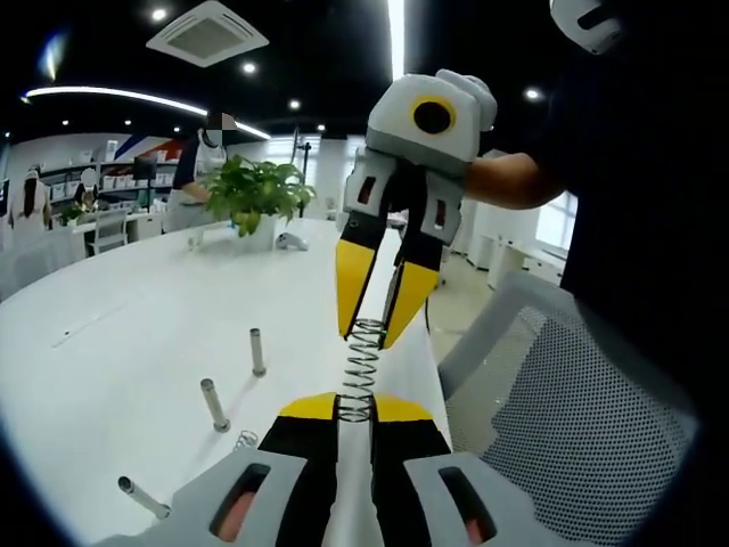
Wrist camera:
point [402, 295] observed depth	0.4 feet
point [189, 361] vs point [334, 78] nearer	Point [189, 361]
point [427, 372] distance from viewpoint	1.0 feet
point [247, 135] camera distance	14.3 feet
